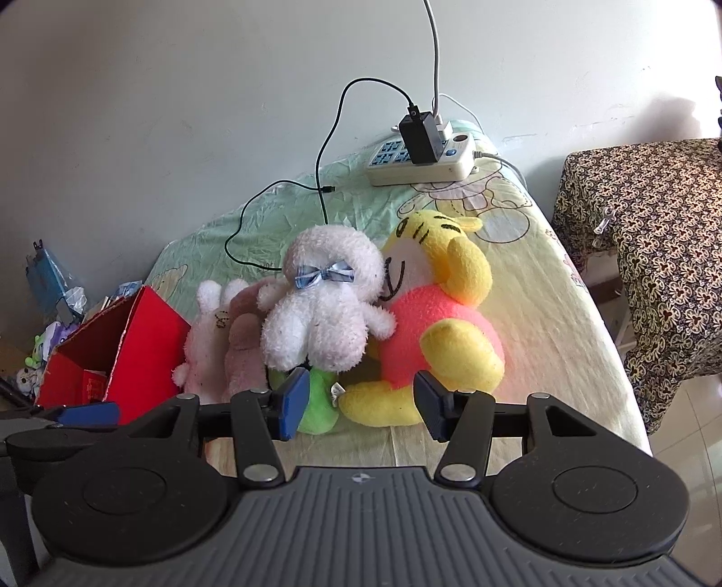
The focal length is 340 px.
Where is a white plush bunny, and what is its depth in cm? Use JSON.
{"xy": [321, 316], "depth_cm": 21.0}
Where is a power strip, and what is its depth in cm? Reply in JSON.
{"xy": [389, 165], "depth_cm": 46.9}
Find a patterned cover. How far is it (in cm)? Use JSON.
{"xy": [637, 180], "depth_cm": 45.4}
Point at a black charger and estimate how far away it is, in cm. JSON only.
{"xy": [417, 129], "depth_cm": 38.9}
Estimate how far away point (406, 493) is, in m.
0.051
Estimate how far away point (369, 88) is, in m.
0.527
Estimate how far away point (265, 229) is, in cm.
56.4
